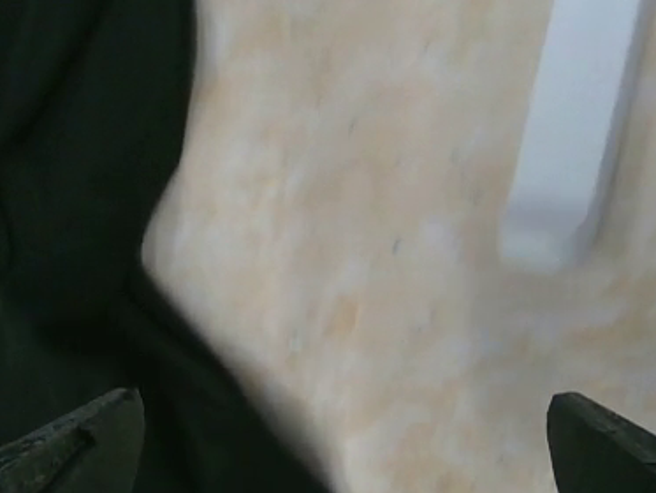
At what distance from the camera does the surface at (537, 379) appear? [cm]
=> around 24.7 cm
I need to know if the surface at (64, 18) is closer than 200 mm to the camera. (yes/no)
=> no
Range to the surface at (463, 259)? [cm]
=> around 26.7 cm
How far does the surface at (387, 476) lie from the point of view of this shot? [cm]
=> around 27.2 cm
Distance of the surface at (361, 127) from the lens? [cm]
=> around 29.7 cm
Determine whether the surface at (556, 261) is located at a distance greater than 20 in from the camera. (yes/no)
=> no
